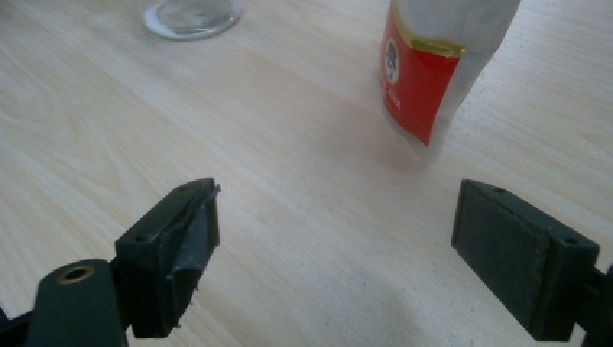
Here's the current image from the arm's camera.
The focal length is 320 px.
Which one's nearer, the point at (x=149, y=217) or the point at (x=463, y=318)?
The point at (x=149, y=217).
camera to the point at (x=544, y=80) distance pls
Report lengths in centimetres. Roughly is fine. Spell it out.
Twenty centimetres.
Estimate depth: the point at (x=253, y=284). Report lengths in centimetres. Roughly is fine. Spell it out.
Thirteen centimetres.
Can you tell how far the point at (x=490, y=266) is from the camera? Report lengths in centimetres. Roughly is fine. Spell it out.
Eight centimetres.
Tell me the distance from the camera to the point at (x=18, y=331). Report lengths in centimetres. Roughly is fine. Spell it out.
Five centimetres.
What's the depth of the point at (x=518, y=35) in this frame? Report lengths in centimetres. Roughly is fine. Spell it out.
Twenty-three centimetres.
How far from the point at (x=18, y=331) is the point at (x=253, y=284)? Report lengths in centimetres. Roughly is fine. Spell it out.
Nine centimetres.
